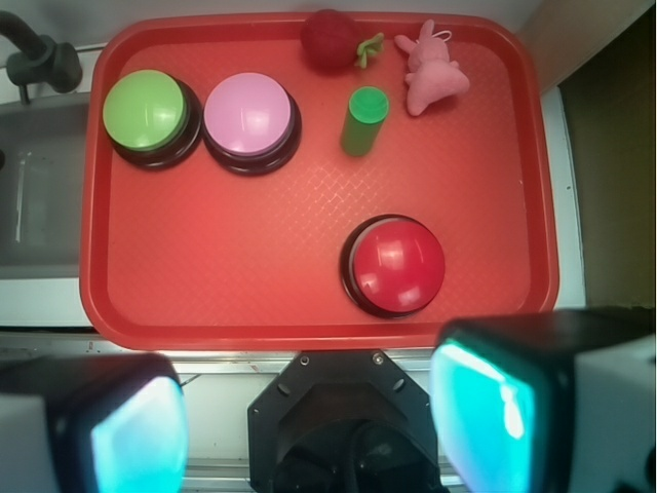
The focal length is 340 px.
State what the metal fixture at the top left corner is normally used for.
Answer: running water into a sink
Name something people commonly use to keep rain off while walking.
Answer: an umbrella
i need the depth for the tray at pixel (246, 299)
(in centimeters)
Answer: Roughly 29.0 centimeters.
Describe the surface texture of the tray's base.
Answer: fine embossed crisscross pattern
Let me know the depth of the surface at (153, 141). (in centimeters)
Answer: Roughly 27.1 centimeters.
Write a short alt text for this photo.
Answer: A red tray holds three domed push buttons, a green cylinder, a pink plush toy and a dark red beet-like toy.
